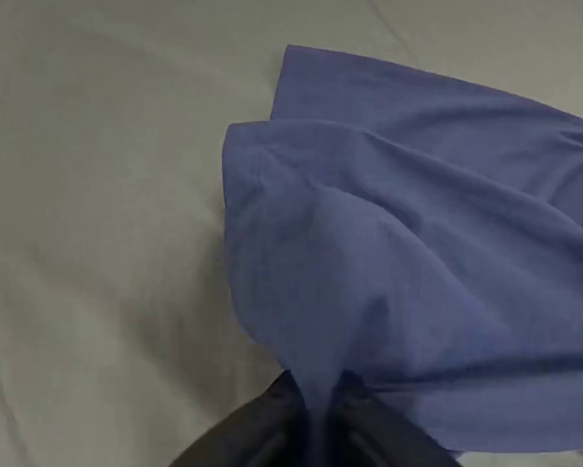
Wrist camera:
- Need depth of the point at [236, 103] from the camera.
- About 24.9 centimeters from the camera.
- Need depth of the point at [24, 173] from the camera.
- About 21.0 centimeters from the camera.
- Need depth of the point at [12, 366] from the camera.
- About 15.6 centimeters from the camera.
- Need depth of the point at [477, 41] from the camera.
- About 34.1 centimeters from the camera.
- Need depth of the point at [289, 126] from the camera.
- About 21.9 centimeters from the camera.
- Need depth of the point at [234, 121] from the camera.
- About 24.0 centimeters from the camera.
